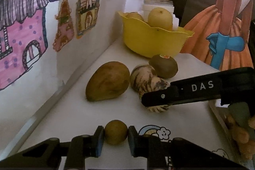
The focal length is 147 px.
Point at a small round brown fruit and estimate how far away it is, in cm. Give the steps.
Location: (116, 132)
Opposite edges: (115, 119), (115, 145)
Apparent size = 145 - 119 = 26 px
Actual size ≈ 2.7 cm
Depth = focal length · actual size / apparent size = 147 · 2.7 / 26 = 15.3 cm
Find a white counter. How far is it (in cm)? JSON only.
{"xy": [75, 125], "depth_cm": 17.0}
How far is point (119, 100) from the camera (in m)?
0.222
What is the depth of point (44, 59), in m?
0.129
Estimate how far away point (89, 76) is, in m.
0.257
